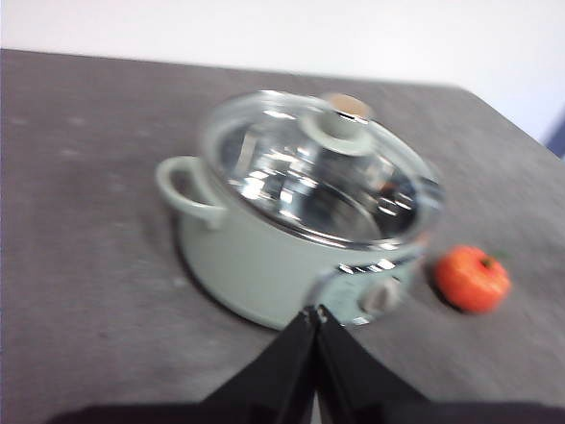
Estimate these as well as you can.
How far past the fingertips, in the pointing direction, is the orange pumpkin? The orange pumpkin: 329 mm.
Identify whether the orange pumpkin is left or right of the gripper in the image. Right.
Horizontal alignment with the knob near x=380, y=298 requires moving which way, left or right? My answer: right.
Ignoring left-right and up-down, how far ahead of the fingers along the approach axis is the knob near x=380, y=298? The knob near x=380, y=298 is 211 mm ahead.
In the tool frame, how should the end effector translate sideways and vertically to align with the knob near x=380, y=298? Move 56 mm right and 111 mm down.
